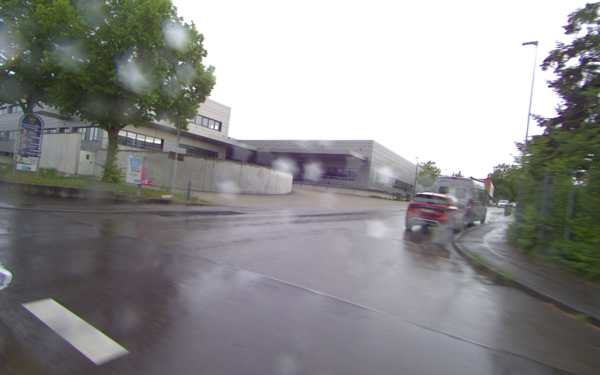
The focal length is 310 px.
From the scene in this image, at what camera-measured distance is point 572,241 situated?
7613mm

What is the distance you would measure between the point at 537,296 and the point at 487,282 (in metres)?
0.80

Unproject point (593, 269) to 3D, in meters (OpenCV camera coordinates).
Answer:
(6.05, 1.47, 6.38)

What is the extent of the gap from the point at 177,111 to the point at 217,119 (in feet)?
89.0

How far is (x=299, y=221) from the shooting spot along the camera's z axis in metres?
11.9

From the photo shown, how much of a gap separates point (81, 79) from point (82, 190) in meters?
3.90

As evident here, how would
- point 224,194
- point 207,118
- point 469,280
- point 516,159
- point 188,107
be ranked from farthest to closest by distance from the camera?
1. point 207,118
2. point 224,194
3. point 188,107
4. point 516,159
5. point 469,280

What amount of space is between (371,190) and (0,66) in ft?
106

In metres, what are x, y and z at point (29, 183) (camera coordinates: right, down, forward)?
(-9.66, -0.41, 10.97)

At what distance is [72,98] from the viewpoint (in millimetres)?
12933

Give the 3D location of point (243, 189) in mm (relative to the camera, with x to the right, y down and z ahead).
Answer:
(-4274, -454, 22649)

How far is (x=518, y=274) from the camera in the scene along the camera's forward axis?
638 cm

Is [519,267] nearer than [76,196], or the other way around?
[519,267]

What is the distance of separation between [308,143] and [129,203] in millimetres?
35950

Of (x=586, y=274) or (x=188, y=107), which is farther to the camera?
(x=188, y=107)

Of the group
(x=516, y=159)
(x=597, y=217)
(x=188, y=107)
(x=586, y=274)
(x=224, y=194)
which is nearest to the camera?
(x=586, y=274)

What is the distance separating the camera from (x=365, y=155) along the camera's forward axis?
133ft

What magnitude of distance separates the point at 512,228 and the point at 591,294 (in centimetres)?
532

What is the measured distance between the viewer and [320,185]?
40618 millimetres

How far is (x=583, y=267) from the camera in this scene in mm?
6482

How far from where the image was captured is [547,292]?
17.7 ft

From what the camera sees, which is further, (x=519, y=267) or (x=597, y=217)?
(x=597, y=217)

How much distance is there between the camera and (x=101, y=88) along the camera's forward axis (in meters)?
12.0
